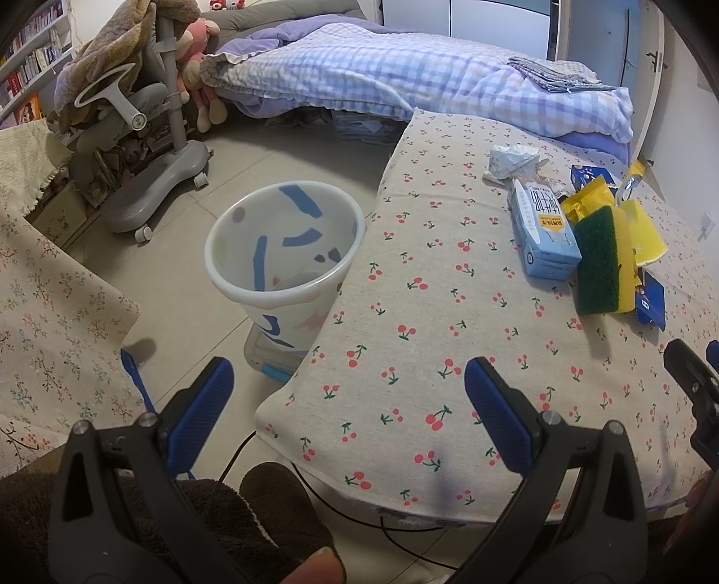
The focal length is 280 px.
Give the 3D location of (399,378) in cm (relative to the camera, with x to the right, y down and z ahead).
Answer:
(3.5, 6.6, 17.9)

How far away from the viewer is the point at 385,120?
0.919 meters

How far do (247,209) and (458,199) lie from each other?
26.5cm

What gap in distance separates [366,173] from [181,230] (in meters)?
0.665

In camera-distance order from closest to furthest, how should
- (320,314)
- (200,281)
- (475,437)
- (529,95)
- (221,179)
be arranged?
1. (475,437)
2. (320,314)
3. (529,95)
4. (200,281)
5. (221,179)

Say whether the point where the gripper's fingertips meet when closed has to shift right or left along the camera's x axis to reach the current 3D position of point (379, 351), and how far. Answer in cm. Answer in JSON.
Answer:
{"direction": "right", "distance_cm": 2.2}

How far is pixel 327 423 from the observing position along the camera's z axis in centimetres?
17.0

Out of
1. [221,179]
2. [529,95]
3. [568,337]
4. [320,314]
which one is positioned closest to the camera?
[568,337]

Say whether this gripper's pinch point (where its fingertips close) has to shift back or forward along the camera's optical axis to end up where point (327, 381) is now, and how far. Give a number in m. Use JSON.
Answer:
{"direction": "forward", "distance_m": 0.059}

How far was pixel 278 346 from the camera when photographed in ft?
1.279

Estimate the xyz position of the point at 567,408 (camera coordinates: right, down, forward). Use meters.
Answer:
(0.163, 0.094, 0.142)

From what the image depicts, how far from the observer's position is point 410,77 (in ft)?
1.751

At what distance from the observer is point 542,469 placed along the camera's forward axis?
4.4 centimetres

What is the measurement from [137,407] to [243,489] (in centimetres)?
26.2

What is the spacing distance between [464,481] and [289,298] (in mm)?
205

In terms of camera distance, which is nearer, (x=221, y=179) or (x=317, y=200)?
(x=317, y=200)

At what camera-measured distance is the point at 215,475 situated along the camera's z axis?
392mm

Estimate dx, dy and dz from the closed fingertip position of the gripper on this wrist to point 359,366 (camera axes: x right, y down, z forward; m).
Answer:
(0.008, 0.025, 0.061)

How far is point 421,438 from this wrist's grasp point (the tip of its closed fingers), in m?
0.082

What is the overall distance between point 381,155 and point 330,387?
3.139 ft

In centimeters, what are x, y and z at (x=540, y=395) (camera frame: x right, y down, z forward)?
(13.9, 8.2, 15.3)

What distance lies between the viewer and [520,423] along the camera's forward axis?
0.062 metres

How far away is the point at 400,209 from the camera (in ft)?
0.954

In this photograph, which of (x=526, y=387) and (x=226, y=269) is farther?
(x=226, y=269)

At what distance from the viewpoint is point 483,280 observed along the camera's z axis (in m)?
0.218

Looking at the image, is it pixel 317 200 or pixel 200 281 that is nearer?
pixel 317 200

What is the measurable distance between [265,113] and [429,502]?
1.343 m
